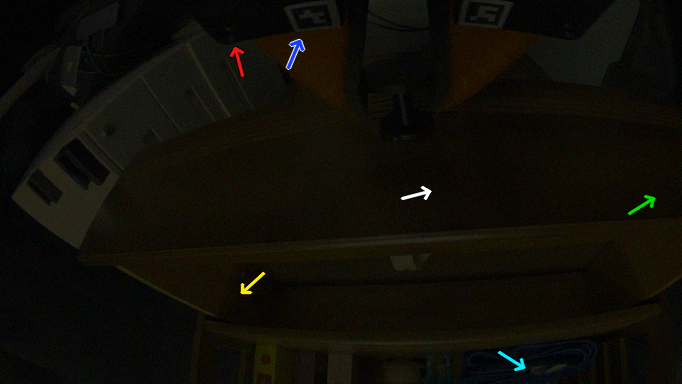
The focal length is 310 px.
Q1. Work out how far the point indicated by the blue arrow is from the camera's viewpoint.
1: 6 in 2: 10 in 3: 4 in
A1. 3

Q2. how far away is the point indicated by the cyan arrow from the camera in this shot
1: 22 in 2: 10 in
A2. 2

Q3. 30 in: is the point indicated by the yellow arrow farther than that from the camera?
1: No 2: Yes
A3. 1

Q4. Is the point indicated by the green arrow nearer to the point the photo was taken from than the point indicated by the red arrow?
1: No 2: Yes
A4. 2

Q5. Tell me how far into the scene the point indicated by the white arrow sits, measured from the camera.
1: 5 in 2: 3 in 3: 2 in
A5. 1

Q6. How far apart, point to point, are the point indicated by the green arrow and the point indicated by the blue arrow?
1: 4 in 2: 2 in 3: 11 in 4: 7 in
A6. 4

